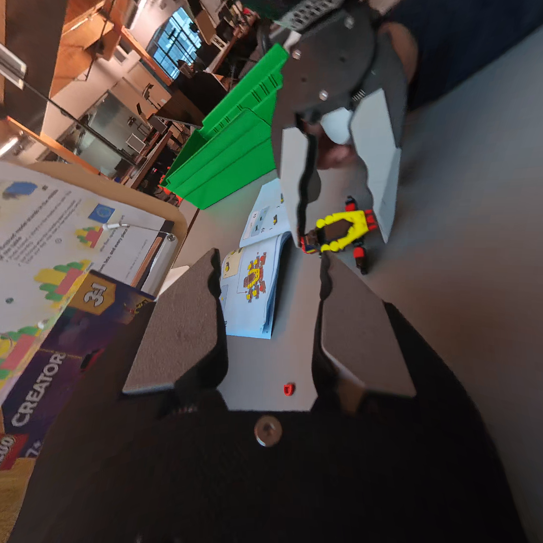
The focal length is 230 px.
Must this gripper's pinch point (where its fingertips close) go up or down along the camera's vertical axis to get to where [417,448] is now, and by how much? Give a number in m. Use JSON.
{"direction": "down", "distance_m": 0.053}

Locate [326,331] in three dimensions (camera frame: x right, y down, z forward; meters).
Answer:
(0.019, 0.021, 0.078)

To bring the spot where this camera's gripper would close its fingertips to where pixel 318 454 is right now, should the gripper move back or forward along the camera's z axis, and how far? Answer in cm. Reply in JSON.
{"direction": "back", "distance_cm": 10.6}

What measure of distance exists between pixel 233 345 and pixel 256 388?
0.059 metres

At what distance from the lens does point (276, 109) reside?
196 millimetres

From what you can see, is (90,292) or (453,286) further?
(90,292)

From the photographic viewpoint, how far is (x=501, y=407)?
0.108m

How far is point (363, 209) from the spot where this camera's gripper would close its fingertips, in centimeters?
12.5

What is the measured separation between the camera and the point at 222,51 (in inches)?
112.37

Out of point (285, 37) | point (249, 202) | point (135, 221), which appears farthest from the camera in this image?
point (285, 37)

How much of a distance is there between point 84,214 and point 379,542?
0.429 metres

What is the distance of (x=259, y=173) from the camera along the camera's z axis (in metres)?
0.416

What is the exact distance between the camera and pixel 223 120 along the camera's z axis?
0.541 meters

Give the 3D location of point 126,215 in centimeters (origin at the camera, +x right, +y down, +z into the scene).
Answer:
(-22.5, -8.6, 35.3)

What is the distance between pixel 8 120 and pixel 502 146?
306.37 inches

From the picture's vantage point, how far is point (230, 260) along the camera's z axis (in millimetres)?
303

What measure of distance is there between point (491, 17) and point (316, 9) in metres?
0.154

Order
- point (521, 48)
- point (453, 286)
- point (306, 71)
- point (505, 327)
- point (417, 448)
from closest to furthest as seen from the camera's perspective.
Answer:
1. point (417, 448)
2. point (505, 327)
3. point (453, 286)
4. point (306, 71)
5. point (521, 48)

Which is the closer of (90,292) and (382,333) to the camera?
(382,333)

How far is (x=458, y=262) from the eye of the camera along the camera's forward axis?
15.0 cm

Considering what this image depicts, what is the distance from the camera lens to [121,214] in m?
0.350

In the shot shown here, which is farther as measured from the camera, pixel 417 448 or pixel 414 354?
pixel 414 354

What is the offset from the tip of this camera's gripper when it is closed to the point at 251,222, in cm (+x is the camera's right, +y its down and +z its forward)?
(-3.0, -6.1, 20.2)

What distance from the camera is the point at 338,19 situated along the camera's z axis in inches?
6.19

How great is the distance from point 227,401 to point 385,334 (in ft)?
0.620

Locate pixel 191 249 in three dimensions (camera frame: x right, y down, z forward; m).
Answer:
(-0.166, -0.045, 0.470)

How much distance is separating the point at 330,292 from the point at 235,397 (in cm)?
16.7
